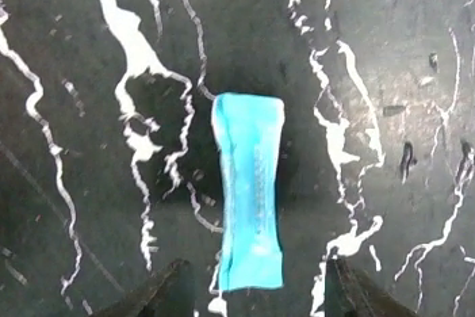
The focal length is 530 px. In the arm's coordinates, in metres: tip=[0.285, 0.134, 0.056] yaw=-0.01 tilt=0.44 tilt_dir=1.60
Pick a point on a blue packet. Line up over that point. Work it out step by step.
Blue packet: pixel (246, 121)
Going straight down, the gripper lands at: (263, 209)
Offset right in the picture ≈ -0.004 m
Offset up in the picture ≈ 0.032 m
Picture right, in the arm's axes = (cos(yaw), sin(yaw)) = (cos(-0.01), sin(-0.01)) = (1.000, -0.010)
Picture up, in the arm's axes = (-sin(yaw), cos(yaw)) = (0.010, 1.000)
Move = offset right · picture right + offset up · picture up = -0.004 · (1.000, -0.010) + 0.032 · (0.010, 1.000) = (-0.004, 0.032) m
New position = tip + move = (0.285, 0.134) + (-0.004, 0.032) = (0.281, 0.166) m
Length of the move = √((-0.004)² + 0.032²) = 0.032 m
Already lined up (within 0.02 m)? 0.032 ≥ 0.02, so no
